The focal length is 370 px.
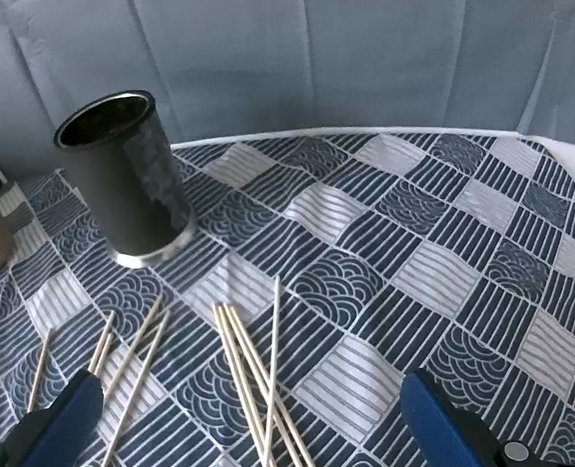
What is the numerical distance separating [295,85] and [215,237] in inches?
9.26

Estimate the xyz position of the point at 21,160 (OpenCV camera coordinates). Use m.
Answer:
(-0.470, -0.146, 0.533)

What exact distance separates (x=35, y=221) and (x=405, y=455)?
56.0 cm

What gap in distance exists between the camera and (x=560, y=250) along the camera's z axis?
36.8 centimetres

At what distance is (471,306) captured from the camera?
330 millimetres

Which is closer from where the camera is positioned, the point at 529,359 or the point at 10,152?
the point at 529,359

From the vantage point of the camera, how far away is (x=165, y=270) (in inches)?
15.27

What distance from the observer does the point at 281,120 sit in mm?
522

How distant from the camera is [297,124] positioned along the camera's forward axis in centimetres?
52.6

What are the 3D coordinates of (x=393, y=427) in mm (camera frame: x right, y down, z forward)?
(89, 151, 259)

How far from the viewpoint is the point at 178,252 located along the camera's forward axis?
40.4cm

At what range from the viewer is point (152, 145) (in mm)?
324

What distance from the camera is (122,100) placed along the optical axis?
13.77 inches

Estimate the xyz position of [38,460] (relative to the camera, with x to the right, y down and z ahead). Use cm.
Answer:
(-5.5, 5.0, 5.7)

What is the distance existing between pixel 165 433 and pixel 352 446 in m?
0.156

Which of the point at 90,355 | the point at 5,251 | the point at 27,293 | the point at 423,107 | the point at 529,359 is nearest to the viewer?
the point at 529,359

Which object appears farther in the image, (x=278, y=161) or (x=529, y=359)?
(x=278, y=161)

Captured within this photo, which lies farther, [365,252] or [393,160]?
[393,160]

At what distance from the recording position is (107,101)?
1.141 feet

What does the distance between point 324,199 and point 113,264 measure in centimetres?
26.3

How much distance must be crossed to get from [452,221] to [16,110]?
2.160 ft

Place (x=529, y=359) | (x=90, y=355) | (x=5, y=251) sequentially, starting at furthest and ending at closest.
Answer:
(x=5, y=251) → (x=90, y=355) → (x=529, y=359)

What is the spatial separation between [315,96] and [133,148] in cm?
28.0
